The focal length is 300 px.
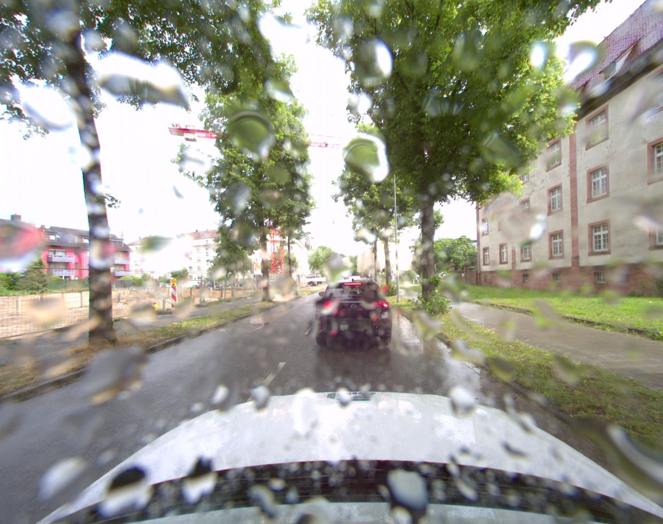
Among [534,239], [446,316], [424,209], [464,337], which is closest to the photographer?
[464,337]

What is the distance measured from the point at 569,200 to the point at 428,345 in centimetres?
1727

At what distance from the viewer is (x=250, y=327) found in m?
10.5

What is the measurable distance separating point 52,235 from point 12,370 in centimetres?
7368

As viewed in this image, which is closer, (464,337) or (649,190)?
(464,337)

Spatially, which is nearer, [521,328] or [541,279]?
[521,328]

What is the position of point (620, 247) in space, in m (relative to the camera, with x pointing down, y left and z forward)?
(-0.83, -16.35, 16.00)

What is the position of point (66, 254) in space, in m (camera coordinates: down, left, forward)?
(-1.27, 52.81, 62.98)

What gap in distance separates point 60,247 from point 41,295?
23.6 meters

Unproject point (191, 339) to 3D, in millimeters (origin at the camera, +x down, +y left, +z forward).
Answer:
(2236, 4017, 8753)

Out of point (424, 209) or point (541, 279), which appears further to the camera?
point (541, 279)

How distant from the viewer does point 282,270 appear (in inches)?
2157

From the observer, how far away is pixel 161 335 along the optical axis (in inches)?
327

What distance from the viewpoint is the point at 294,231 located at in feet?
83.2

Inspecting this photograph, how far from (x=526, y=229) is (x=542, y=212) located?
2.35m

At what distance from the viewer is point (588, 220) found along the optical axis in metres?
18.2

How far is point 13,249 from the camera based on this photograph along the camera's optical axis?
55.0 m

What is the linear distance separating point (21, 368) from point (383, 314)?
6681 millimetres

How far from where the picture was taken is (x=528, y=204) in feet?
81.7

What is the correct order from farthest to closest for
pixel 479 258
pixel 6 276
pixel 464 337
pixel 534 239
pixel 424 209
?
pixel 6 276, pixel 479 258, pixel 534 239, pixel 424 209, pixel 464 337

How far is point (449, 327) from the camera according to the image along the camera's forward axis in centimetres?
808

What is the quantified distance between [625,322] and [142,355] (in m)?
11.4

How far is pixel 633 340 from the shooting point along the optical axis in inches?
218
